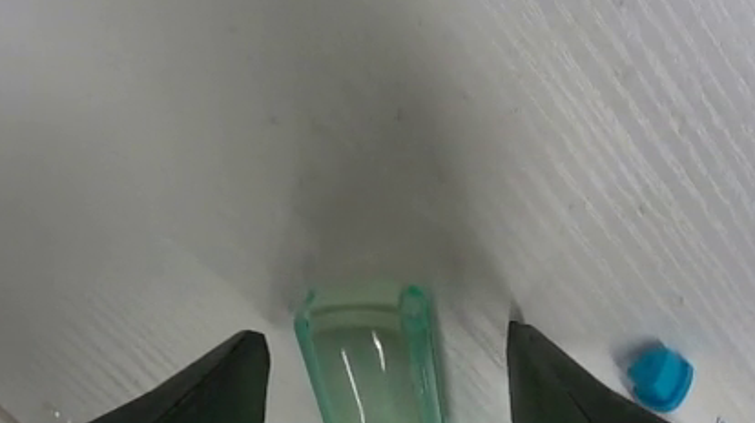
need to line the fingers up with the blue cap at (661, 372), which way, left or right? right
